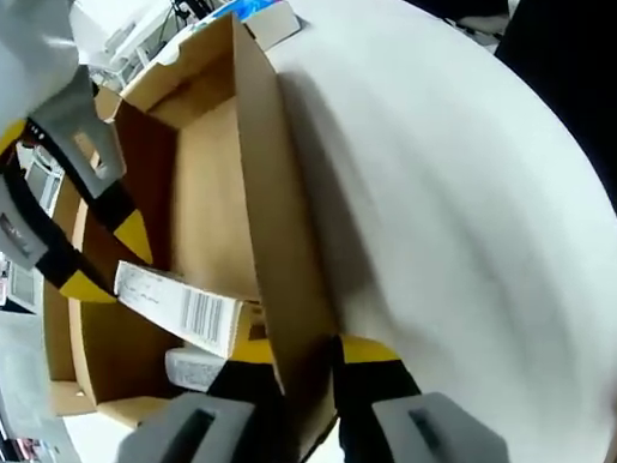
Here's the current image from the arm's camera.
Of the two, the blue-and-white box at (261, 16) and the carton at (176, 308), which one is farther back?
blue-and-white box
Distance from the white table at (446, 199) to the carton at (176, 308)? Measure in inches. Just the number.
6.6
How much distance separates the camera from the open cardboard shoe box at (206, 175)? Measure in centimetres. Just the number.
21.7
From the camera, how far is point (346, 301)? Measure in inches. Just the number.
5.9
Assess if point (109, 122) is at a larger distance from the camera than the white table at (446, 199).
No.
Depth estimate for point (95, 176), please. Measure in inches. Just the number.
3.5
